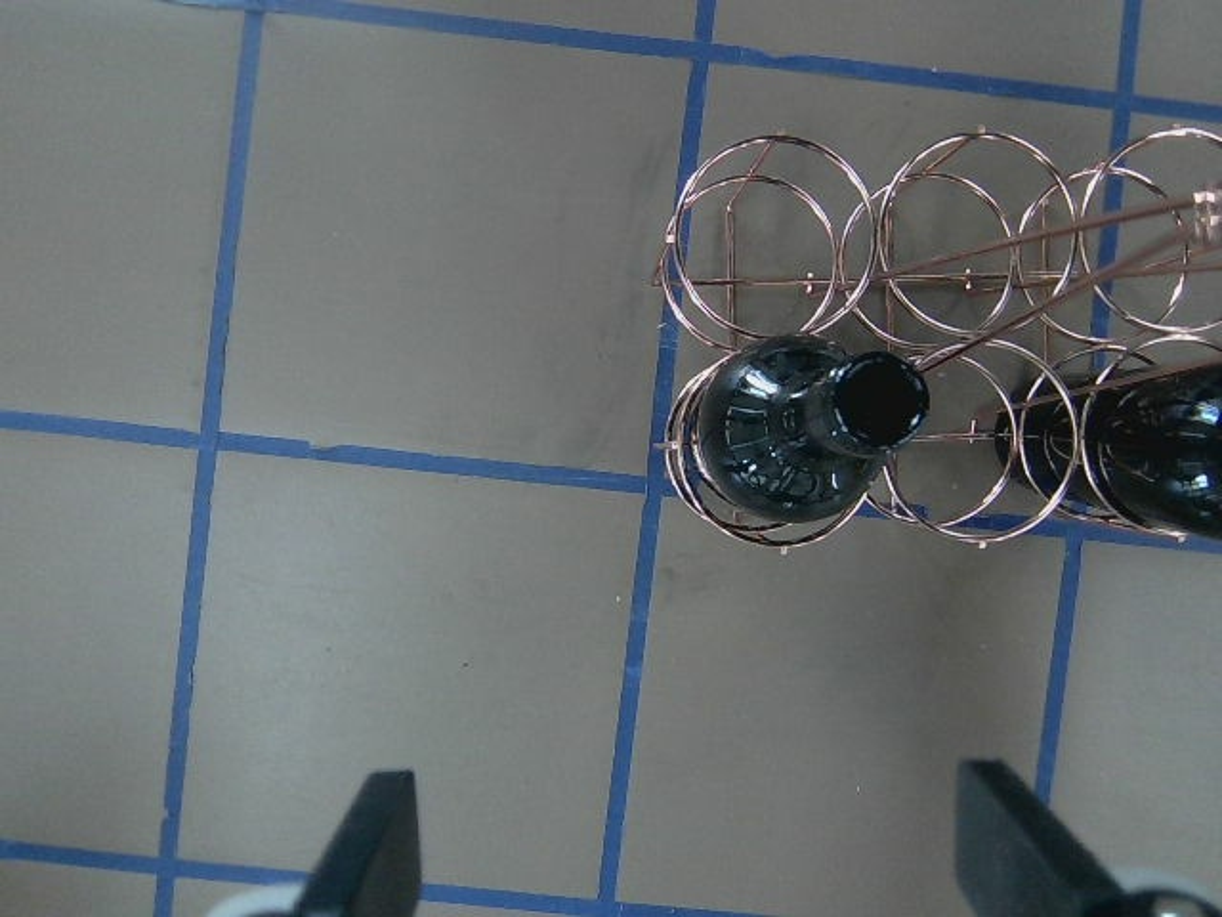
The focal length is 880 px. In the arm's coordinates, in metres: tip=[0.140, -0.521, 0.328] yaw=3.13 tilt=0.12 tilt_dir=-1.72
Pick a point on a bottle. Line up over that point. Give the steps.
Bottle: pixel (825, 396)
Going straight down, the gripper lands at: (631, 579)
Offset right in the picture: about 0.047 m
Offset up in the picture: about 0.077 m
Picture right, in the arm's axes = (cos(yaw), sin(yaw)) = (cos(3.13), sin(3.13)) = (-1.000, 0.012)
Picture up, in the arm's axes = (-sin(yaw), cos(yaw)) = (-0.012, -1.000)
Move = offset right * picture right + offset up * picture up = 0.047 * (-1.000, 0.012) + 0.077 * (-0.012, -1.000) = (-0.048, -0.076) m
Target = tip + move = (0.140, -0.521) + (-0.048, -0.076) = (0.092, -0.597) m
Distance to move = sqrt((-0.048)^2 + (-0.076)^2) = 0.090 m
Lined up already (within 0.02 m)? 0.090 >= 0.02, so no
